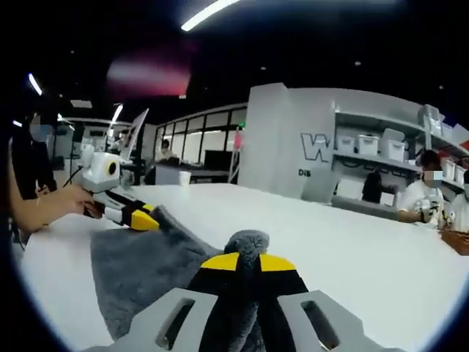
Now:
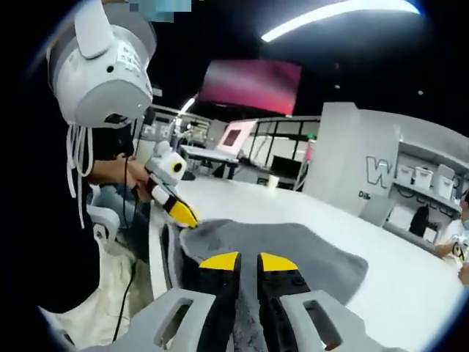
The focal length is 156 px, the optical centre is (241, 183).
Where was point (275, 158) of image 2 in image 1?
[207, 152]
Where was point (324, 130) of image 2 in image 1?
[253, 116]
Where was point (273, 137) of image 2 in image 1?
[203, 132]
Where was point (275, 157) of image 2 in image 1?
[207, 151]
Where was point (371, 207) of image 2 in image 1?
[314, 183]
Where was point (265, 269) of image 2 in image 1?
on the gripper
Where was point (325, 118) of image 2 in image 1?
[252, 103]
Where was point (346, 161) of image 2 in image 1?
[280, 142]
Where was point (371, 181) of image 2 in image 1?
[309, 157]
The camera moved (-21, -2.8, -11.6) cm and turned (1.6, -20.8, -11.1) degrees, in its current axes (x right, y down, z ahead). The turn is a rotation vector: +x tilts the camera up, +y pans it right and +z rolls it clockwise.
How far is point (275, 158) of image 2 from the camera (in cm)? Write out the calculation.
In image 1: (207, 152)
Lens distortion: small
Corrected for the turn = (207, 152) rotated by (-1.6, 20.8, 11.1) degrees = (270, 156)
Parallax in x = 270 - 275 = -5 px, too small to triangulate
Depth by eye ~ 403.0 cm
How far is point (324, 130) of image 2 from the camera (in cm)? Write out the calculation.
In image 1: (253, 116)
Lens distortion: too large to triangulate
Depth by eye ~ 266.1 cm
